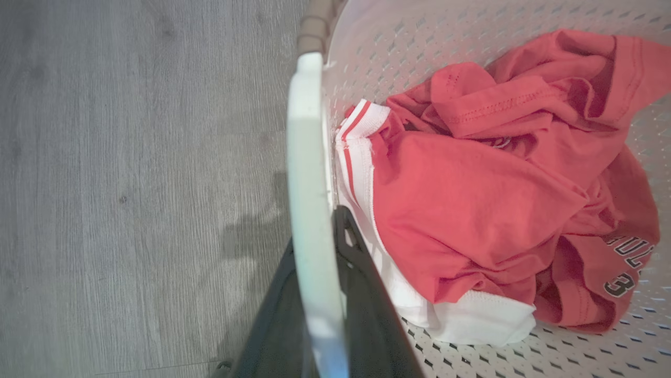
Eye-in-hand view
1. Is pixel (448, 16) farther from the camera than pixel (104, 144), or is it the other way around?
Pixel (104, 144)
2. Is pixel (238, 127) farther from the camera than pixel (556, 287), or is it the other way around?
Pixel (238, 127)
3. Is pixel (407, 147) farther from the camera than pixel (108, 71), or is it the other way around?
Pixel (108, 71)
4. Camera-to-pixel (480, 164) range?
16.2 cm
